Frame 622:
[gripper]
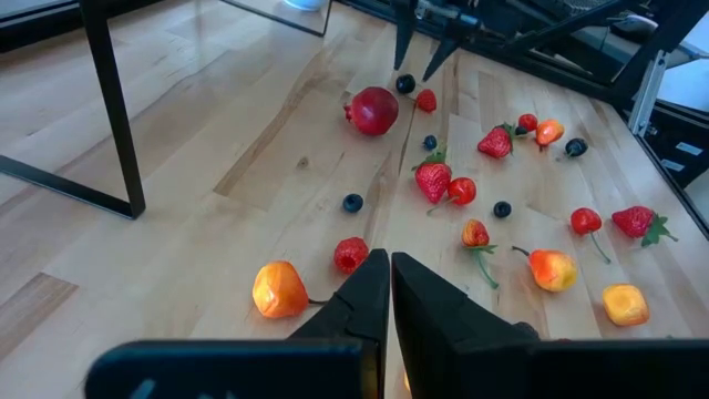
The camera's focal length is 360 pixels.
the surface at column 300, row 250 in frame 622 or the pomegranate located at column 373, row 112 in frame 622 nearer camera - the surface at column 300, row 250 in frame 622
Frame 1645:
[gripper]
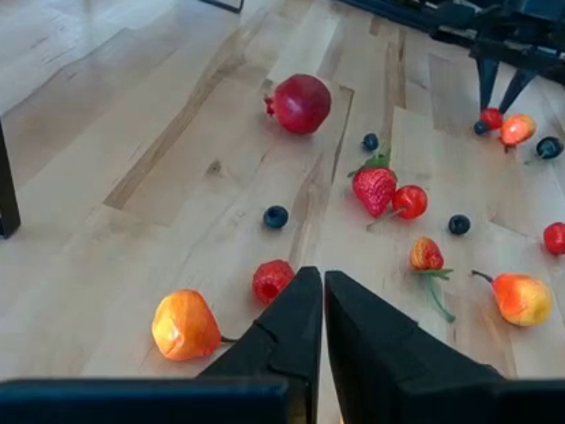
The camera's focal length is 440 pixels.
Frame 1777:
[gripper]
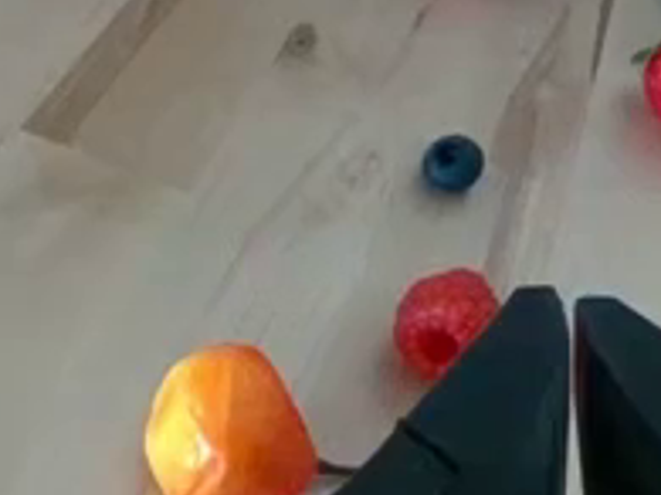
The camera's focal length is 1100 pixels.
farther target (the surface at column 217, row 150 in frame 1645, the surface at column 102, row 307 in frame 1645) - the surface at column 217, row 150 in frame 1645
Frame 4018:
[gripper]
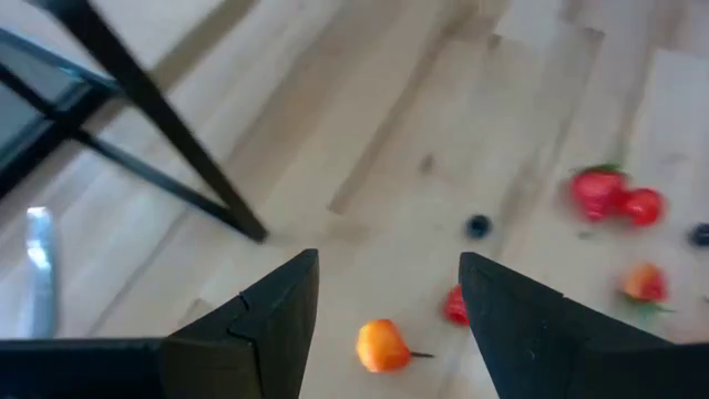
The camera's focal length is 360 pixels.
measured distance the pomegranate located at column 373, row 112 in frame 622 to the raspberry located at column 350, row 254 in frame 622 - 169 millimetres
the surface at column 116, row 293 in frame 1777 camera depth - 261 millimetres
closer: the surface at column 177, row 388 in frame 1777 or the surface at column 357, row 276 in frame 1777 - the surface at column 177, row 388 in frame 1777
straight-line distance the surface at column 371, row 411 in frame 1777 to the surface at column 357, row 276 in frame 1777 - 39 millimetres
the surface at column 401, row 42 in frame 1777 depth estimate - 335 millimetres
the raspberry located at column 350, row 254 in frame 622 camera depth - 251 millimetres
